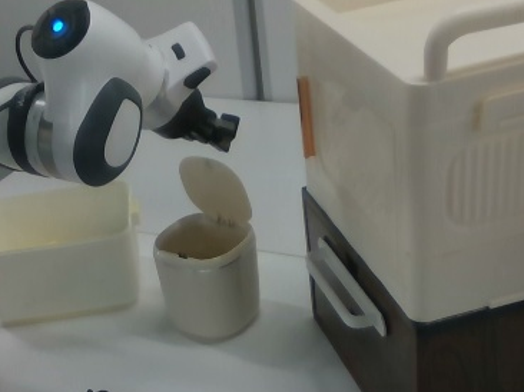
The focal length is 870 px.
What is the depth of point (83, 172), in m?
0.89
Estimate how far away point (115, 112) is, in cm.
87.4
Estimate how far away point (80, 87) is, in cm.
86.0
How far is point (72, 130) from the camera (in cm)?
86.6
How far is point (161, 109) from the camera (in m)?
0.97
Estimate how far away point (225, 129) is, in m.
1.07
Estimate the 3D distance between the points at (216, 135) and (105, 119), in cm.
27.0
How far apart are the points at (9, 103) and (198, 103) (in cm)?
22.9
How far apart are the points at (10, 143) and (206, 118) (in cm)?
25.1
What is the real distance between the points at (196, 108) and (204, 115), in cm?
1.9
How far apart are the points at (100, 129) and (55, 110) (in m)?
0.05
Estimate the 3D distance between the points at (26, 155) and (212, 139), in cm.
28.4
